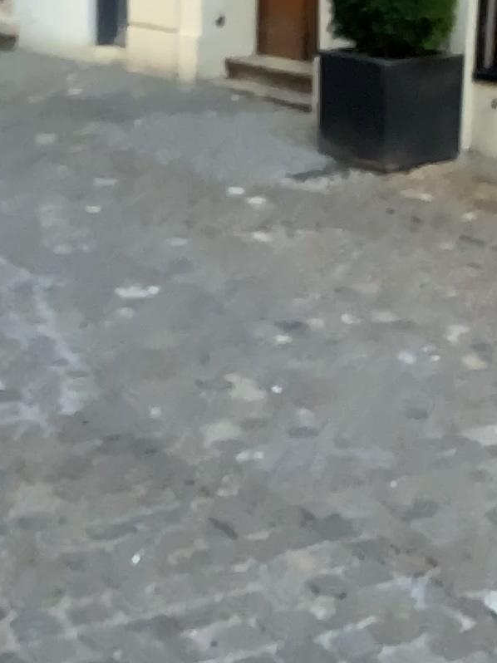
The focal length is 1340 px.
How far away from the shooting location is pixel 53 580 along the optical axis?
278 cm

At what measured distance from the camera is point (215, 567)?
289 centimetres

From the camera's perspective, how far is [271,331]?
459 cm

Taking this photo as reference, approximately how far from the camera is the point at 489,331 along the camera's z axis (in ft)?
15.8

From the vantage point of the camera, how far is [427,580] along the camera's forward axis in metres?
2.92

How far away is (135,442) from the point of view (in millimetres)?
3536
